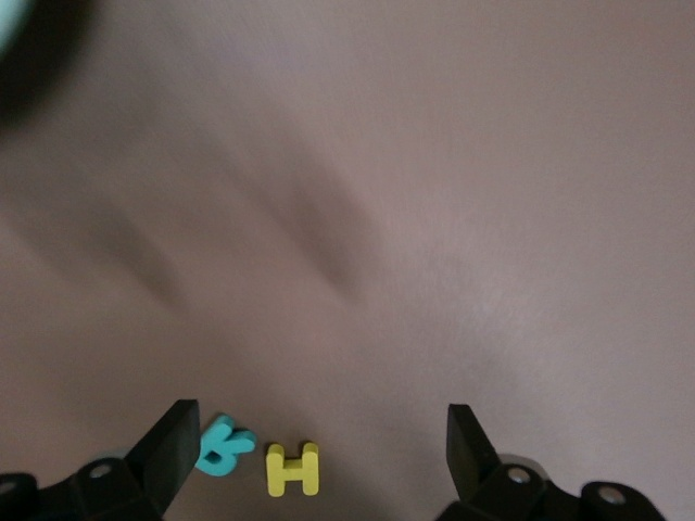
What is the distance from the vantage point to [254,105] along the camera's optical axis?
19.2 cm

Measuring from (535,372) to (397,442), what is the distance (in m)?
0.090

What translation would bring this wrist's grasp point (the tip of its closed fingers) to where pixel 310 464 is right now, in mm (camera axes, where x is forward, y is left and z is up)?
(75, 13, -52)

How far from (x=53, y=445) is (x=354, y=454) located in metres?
0.170

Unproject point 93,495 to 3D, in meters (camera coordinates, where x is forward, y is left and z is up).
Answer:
(0.094, 0.058, -0.052)

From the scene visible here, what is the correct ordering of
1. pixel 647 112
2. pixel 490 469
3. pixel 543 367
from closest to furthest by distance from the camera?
pixel 490 469
pixel 647 112
pixel 543 367

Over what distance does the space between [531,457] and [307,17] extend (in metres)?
0.273

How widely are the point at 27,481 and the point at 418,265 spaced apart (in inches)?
6.75

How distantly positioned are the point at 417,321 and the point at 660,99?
161 mm

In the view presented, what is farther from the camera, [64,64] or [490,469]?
[64,64]

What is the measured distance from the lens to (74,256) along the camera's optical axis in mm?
206

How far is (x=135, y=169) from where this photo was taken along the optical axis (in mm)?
196

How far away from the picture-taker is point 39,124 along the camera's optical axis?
0.615ft

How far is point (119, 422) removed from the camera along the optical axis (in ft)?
0.766

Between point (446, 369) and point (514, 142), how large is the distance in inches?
4.95

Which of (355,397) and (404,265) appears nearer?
(404,265)

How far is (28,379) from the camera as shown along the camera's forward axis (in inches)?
8.75

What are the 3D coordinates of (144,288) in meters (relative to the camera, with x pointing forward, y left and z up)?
(0.212, 0.104, -0.012)

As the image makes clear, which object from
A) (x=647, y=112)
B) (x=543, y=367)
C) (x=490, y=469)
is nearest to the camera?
(x=490, y=469)

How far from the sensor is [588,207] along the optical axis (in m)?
0.216

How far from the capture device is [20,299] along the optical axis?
0.210 meters

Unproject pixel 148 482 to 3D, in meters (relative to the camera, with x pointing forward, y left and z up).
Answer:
(0.113, 0.055, -0.059)

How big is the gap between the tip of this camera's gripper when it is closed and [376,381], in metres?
0.076

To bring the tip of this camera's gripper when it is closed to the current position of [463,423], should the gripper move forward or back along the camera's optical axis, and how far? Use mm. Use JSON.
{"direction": "back", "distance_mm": 31}

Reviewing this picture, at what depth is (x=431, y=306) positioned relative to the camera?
226 mm

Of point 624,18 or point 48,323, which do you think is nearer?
point 624,18

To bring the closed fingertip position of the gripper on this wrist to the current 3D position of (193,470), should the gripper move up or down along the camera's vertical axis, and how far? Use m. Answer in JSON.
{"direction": "down", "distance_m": 0.059}
